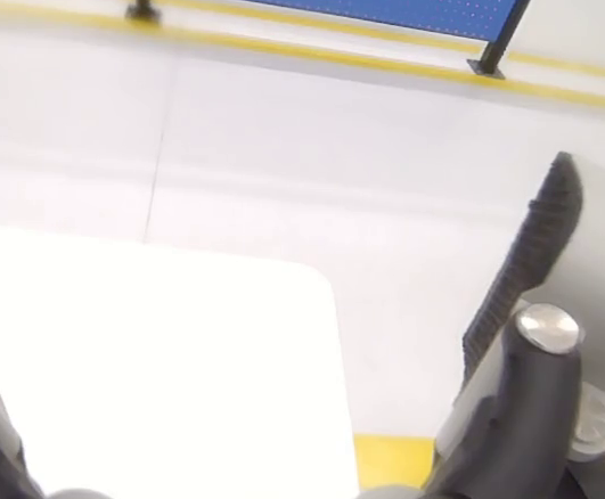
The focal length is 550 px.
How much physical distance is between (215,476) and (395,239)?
1156 mm

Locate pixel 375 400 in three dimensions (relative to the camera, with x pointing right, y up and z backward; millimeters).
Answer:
(142, -299, -1155)

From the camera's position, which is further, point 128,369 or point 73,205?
point 73,205

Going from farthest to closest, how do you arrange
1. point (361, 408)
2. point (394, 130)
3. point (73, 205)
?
point (394, 130), point (73, 205), point (361, 408)

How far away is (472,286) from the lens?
142.4 centimetres

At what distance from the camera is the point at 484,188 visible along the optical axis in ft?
5.588

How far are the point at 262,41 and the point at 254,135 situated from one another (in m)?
0.554

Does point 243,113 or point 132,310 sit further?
point 243,113

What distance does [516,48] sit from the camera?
2.295 metres

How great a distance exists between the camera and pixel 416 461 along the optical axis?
1.118 metres

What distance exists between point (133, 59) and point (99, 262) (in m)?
1.504

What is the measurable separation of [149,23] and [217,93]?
49.3cm

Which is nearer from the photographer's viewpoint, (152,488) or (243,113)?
(152,488)

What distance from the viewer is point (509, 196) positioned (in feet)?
5.609

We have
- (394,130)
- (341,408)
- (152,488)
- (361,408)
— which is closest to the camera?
(152,488)

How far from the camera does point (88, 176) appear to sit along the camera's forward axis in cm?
137.6

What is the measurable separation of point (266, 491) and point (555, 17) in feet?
7.804

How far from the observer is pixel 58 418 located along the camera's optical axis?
14.35 inches

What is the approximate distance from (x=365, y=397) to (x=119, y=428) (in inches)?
32.88

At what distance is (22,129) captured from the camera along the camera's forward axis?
1.438 metres

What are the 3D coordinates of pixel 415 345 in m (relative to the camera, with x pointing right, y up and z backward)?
(0.244, -0.210, -1.264)

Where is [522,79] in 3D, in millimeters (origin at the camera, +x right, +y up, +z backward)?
(898, 693, -2238)

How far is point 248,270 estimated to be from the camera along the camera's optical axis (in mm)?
488
